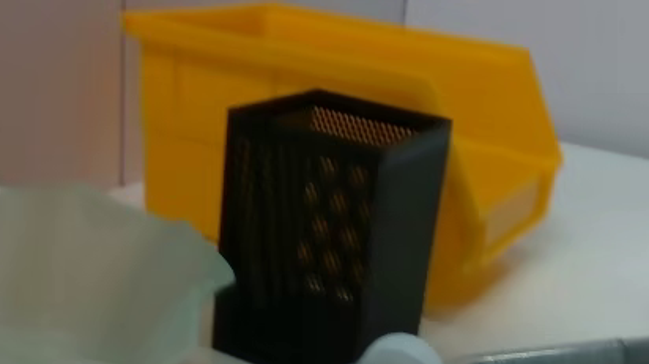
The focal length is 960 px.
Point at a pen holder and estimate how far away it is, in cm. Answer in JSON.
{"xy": [334, 177], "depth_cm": 37.3}
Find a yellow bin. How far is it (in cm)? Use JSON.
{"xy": [211, 62], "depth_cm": 50.9}
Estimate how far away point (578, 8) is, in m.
0.89
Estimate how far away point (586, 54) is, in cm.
90.4
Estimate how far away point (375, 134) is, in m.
0.44
